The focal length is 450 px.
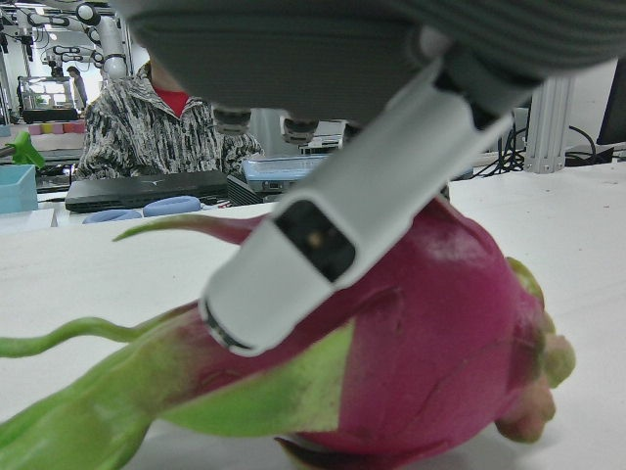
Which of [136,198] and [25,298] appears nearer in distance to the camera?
[25,298]

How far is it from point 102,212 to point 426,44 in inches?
28.63

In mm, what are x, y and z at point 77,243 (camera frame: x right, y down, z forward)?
(-233, 10, 444)

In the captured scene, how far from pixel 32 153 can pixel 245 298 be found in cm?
105.1

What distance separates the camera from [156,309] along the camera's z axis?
0.31 m

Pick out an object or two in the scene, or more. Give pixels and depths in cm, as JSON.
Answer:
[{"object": "fruit", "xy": [440, 352], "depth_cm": 12.6}]

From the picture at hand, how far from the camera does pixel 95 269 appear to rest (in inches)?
14.93

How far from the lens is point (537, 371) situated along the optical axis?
0.14 meters

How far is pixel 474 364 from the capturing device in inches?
5.08

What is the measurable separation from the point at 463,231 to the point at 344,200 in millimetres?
75

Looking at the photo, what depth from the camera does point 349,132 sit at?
0.14 m

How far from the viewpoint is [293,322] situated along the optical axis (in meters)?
0.08

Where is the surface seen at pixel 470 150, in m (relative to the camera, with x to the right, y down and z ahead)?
(0.026, -0.014, 0.075)

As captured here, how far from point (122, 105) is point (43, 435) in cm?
154.3

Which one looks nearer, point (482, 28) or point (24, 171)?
point (482, 28)

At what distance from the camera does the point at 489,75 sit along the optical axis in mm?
69

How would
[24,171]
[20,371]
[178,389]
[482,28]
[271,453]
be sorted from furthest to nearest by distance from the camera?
[24,171] > [20,371] > [271,453] > [178,389] > [482,28]

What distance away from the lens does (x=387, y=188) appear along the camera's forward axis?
7.1cm
